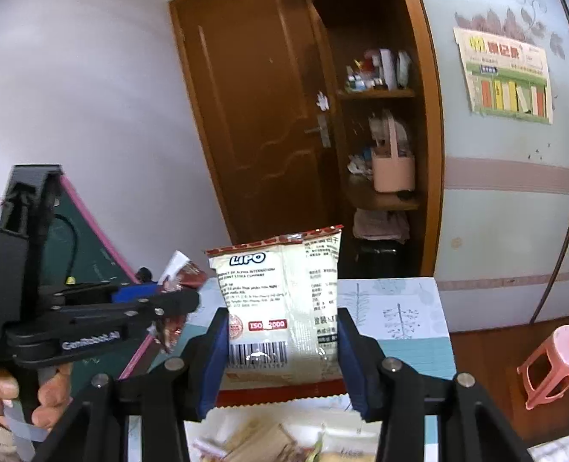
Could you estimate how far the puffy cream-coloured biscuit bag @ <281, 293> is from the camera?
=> About 0.12 m
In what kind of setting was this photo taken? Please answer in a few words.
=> Inside a room
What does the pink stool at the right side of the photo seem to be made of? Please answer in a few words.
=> Moulded plastic
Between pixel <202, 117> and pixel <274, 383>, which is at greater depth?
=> Pixel <202, 117>
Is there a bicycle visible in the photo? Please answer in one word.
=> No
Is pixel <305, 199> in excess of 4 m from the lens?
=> No
